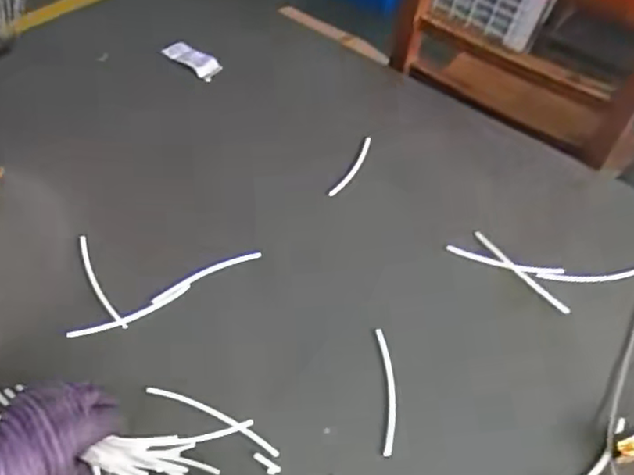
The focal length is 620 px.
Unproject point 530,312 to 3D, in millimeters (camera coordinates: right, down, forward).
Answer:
(216, 77, 676)

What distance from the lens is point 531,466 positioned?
572 millimetres

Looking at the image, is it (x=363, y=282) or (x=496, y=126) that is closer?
(x=363, y=282)

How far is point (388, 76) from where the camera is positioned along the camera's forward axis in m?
0.977

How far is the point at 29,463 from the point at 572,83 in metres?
0.794

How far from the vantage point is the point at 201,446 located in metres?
0.497

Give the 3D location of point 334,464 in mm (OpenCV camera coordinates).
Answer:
(13, 195, 540)

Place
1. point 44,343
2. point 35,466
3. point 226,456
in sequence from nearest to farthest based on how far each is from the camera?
point 35,466, point 226,456, point 44,343

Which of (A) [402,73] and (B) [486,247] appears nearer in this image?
(B) [486,247]

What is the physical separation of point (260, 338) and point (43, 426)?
0.244 metres

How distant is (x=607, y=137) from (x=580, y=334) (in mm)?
329

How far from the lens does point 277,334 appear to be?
63.8cm

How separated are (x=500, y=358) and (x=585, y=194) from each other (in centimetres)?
30.3

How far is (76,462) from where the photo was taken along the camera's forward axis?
17.91 inches

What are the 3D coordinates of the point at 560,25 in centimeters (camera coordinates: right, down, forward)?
(87.0, -77.2, 238.4)

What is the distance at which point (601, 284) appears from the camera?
73.3 cm

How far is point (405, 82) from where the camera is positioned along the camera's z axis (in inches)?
39.17

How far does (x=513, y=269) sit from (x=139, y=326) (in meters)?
0.417

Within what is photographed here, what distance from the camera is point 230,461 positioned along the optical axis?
509 millimetres

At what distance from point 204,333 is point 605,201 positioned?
52.0 cm

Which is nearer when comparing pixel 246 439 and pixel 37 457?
pixel 37 457

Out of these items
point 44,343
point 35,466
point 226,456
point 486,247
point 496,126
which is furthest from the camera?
point 496,126

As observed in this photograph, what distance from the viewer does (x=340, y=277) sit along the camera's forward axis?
2.071 ft
